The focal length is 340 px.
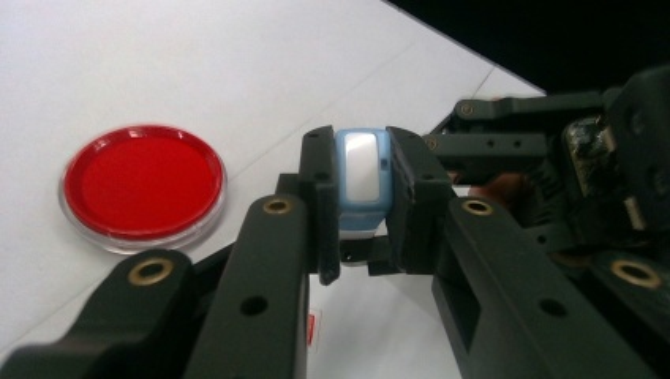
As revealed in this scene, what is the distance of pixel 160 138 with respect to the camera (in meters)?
0.201

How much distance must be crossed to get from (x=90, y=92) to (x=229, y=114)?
3.55 inches

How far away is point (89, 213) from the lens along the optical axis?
0.524ft

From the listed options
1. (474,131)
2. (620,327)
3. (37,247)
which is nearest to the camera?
(620,327)

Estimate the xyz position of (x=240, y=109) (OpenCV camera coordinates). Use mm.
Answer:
(-69, -59, 257)

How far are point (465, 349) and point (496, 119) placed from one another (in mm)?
96

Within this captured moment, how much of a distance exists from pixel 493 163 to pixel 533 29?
0.490m

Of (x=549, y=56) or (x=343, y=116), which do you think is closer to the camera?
(x=343, y=116)

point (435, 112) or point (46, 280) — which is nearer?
point (46, 280)

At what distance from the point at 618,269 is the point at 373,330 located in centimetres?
13.5

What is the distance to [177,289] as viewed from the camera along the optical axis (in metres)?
0.057

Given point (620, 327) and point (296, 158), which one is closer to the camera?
point (620, 327)

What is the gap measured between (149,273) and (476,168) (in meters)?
0.121

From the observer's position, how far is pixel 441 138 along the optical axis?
0.136 meters

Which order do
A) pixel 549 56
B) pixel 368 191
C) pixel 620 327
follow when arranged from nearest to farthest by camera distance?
1. pixel 620 327
2. pixel 368 191
3. pixel 549 56

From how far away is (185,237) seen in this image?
0.173m

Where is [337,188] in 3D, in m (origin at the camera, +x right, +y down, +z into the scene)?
(0.001, 0.000, 0.088)

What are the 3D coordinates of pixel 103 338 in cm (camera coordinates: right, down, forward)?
(-3.2, 2.1, 4.7)

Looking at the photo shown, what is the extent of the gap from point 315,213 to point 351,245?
1.73 inches

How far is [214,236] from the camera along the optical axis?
18.8 cm

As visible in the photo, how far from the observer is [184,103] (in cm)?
24.5

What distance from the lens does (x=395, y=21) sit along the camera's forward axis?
43.1cm

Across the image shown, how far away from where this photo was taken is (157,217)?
0.170 m
